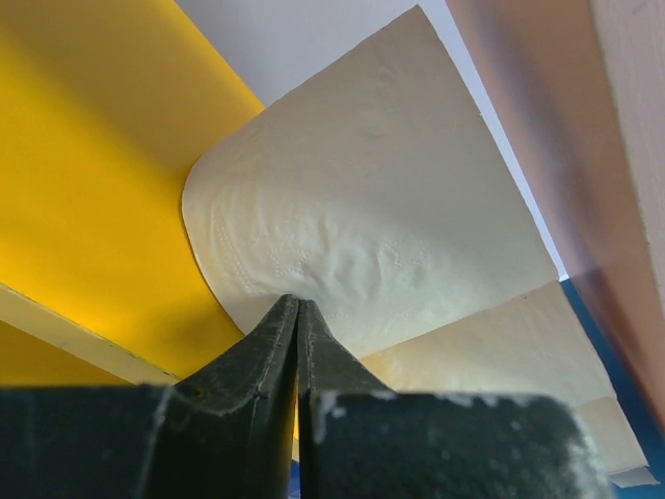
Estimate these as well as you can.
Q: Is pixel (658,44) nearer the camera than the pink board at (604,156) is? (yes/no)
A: Yes
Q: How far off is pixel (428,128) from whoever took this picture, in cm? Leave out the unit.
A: 12.5
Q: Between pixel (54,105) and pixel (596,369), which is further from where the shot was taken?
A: pixel (596,369)
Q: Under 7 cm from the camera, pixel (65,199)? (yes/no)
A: No
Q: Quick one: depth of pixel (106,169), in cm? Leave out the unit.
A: 13.5
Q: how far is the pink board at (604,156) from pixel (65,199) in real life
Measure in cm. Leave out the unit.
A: 13.0
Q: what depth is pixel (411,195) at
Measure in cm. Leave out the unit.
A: 13.3
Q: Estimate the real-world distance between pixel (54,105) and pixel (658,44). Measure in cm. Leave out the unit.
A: 14.3
